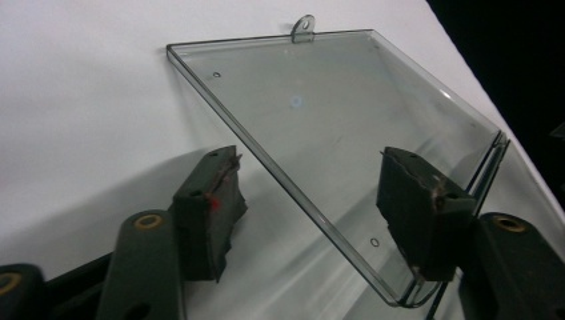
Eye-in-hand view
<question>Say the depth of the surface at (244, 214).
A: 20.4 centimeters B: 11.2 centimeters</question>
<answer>B</answer>
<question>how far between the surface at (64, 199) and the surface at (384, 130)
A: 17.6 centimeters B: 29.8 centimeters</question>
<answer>A</answer>
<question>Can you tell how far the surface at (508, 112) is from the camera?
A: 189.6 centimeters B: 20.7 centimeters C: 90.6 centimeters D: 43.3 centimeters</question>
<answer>D</answer>
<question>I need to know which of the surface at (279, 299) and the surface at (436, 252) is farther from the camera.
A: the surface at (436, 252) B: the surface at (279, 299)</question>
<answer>B</answer>
